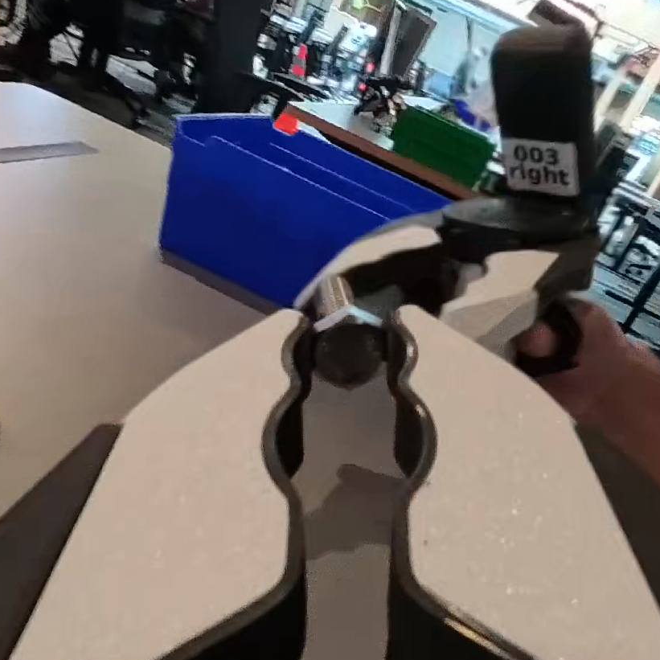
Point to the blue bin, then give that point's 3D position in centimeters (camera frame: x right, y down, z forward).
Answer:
(269,210), at (-4.3, -8.8, 49.4)

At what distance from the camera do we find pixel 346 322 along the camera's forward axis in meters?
0.130

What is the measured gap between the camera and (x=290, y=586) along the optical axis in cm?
7.0

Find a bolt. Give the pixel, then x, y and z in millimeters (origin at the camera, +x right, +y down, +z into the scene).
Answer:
(336,317), at (2, -2, 132)

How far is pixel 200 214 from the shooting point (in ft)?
1.685

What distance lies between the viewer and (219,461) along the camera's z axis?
0.088 meters

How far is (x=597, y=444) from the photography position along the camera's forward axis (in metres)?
0.088

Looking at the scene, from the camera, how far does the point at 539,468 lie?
8.4cm

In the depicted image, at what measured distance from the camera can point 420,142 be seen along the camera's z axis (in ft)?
5.946

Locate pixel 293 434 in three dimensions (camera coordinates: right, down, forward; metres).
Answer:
(-0.005, 0.017, 0.102)

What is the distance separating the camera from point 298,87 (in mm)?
2725
